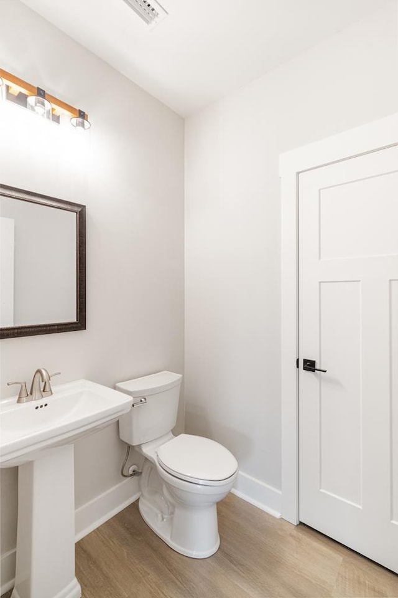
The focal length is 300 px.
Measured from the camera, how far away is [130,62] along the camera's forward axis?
174 centimetres

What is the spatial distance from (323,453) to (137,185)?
194cm

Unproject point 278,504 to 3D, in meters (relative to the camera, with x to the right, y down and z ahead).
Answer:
(0.47, 1.23, 1.77)

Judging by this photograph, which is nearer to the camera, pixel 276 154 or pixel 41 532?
pixel 41 532

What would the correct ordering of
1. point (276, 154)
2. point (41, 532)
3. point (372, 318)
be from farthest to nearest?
point (276, 154) > point (372, 318) > point (41, 532)

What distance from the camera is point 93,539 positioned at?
1.59 m

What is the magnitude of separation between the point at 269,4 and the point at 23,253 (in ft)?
5.46

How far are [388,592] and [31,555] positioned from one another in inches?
60.0

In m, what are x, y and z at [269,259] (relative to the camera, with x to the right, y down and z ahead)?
(0.43, -0.24, 1.82)

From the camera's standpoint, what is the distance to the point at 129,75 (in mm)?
1847

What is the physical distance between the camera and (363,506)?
4.86 feet

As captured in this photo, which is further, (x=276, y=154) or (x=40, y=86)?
(x=276, y=154)

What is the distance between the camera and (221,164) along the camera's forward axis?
6.77 feet

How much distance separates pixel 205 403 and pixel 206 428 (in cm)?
18

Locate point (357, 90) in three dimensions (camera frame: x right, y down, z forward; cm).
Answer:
(79, -105, 148)

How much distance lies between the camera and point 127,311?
1882mm

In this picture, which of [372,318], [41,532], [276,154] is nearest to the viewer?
[41,532]

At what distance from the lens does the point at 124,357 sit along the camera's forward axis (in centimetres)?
186

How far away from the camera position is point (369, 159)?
4.75 feet

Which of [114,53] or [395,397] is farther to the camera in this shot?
[114,53]

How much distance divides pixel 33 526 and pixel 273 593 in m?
1.07

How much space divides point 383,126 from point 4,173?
5.81 ft

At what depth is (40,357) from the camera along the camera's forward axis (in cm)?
146
